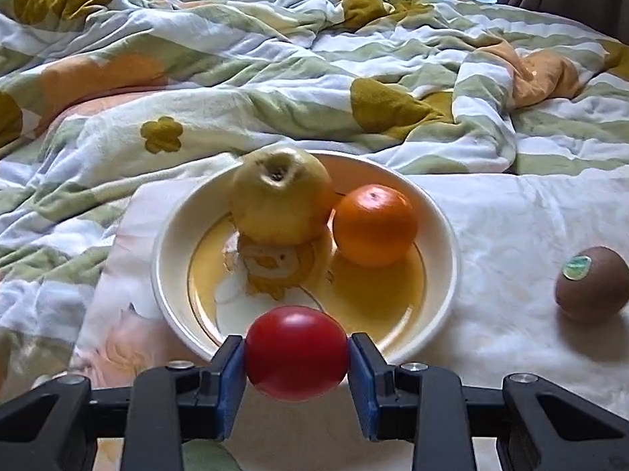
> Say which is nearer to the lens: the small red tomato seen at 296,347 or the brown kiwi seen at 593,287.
small red tomato
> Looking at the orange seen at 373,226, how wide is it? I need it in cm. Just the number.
5.4
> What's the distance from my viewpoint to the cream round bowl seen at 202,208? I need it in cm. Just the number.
35.4
